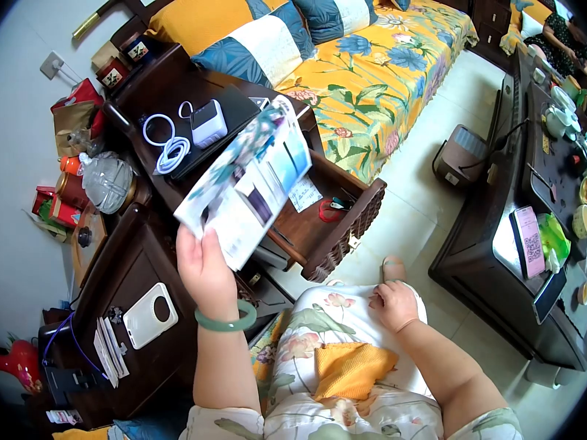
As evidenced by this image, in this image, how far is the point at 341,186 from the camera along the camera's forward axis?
47.8 centimetres

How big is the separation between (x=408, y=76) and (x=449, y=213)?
24.65 inches

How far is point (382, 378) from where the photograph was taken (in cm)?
34.3

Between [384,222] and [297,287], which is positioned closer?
[384,222]

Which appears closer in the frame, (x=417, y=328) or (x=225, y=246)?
(x=225, y=246)

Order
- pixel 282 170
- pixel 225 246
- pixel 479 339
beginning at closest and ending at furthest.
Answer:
pixel 225 246 < pixel 282 170 < pixel 479 339

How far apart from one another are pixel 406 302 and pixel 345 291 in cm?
14.2

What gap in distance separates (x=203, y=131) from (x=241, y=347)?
1.139ft

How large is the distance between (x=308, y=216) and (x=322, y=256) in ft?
0.54

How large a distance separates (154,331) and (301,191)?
43.0cm

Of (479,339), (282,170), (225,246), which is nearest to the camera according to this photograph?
(225,246)

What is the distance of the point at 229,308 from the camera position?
226mm

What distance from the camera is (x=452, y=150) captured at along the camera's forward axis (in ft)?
2.48

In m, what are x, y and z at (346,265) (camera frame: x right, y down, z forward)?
(0.218, 0.188, 0.897)

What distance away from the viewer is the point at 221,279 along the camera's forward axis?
22.0cm

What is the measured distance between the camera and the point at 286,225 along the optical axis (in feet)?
1.63

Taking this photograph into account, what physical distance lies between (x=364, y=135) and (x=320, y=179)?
0.26 metres

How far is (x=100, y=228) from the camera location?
0.45 m

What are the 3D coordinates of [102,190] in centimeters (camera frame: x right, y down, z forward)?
(-44.0, -6.4, 37.9)

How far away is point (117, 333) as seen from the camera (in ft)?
1.14

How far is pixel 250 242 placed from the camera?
303mm

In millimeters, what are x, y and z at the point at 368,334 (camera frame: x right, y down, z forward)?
(151, 233, 399)

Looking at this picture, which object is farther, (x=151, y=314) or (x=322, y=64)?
(x=322, y=64)
